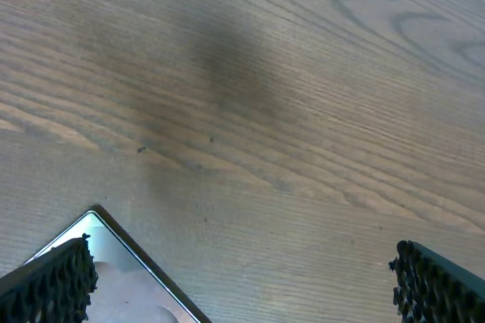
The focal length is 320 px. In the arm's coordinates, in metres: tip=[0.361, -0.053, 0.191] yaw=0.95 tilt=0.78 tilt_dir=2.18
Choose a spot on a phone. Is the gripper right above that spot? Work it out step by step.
Phone: at (137, 296)
Where the gripper would land: (179, 242)
Error right in the image ≈ -0.030 m
Error up in the image ≈ -0.042 m
Image right, in the arm's axes = (cos(yaw), sin(yaw)) = (cos(0.95), sin(0.95)) = (0.582, 0.813)
Image up, in the arm's axes = (-sin(yaw), cos(yaw)) = (-0.813, 0.582)
Move = error right · image right + error up · image up = -0.030 · (0.582, 0.813) + (-0.042) · (-0.813, 0.582) = (0.017, -0.049) m
Target = tip + move = (0.361, -0.053) + (0.017, -0.049) = (0.378, -0.102) m
Length of the move = √(0.017² + (-0.049)²) = 0.052 m
Lined up (within 0.02 m)? 0.052 ≥ 0.02, so no
